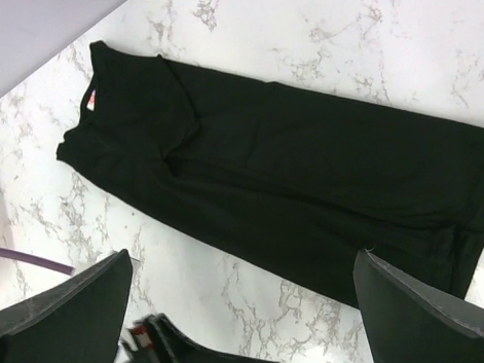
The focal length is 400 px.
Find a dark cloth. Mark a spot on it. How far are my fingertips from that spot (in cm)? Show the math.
Where the fingertips would meet: pixel (240, 261), depth ~ 14.9 cm
Dark cloth: pixel (287, 178), depth ~ 46.7 cm
Ahead = object depth - fingertip depth = 46.7 - 14.9 = 31.8 cm
Right of the fingertips ~ 5.0 cm
Down from the fingertips ~ -5.2 cm
Total distance = sqrt(ahead**2 + right**2 + down**2) = sqrt(31.8**2 + 5.0**2 + (-5.2)**2) = 32.6 cm
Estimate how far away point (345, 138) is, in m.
0.442
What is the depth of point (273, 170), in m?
0.477
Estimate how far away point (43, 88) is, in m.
0.703
